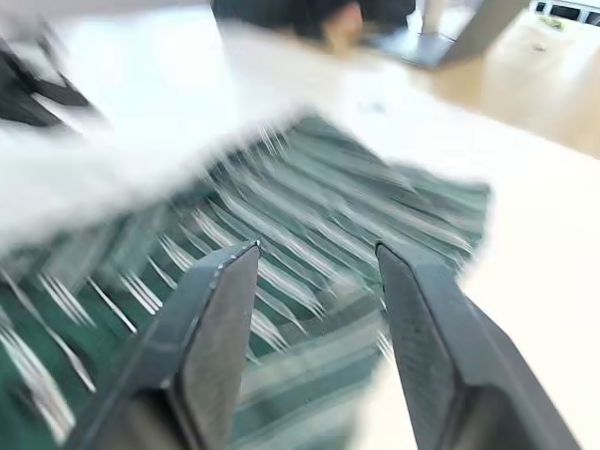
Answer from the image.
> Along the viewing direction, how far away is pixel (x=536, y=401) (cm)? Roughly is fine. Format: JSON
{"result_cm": 5}
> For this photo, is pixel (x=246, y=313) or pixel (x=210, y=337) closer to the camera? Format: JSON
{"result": "pixel (x=210, y=337)"}
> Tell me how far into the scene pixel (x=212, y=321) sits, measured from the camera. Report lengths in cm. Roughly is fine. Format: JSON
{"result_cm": 6}
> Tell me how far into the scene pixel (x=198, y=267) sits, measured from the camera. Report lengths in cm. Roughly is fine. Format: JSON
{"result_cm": 8}
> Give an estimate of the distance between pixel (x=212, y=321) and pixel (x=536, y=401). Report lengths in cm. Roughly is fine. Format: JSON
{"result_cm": 6}
